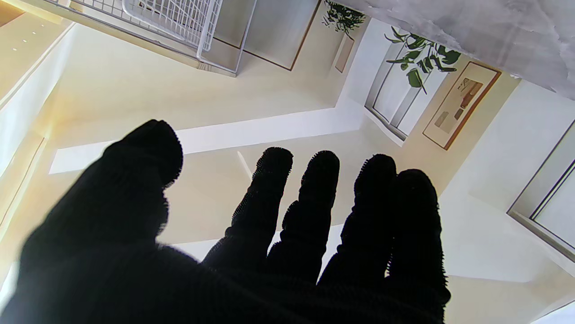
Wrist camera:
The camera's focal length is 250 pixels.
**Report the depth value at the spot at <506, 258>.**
about 45.0 centimeters

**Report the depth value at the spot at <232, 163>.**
about 50.9 centimeters

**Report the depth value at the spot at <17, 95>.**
about 53.5 centimeters

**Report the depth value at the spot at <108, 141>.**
about 53.0 centimeters

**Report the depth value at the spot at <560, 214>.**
about 41.7 centimeters

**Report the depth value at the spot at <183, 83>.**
about 49.8 centimeters

